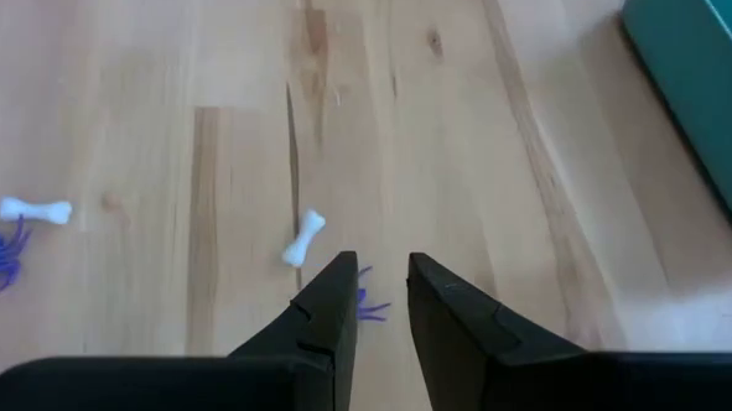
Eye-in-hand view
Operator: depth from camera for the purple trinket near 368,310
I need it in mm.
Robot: 166 mm
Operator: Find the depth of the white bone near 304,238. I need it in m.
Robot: 0.170 m
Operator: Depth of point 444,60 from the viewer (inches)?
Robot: 8.8 in
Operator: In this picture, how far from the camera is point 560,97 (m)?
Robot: 0.229 m
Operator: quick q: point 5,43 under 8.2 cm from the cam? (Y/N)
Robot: N
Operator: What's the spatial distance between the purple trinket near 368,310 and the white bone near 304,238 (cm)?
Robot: 4.0 cm
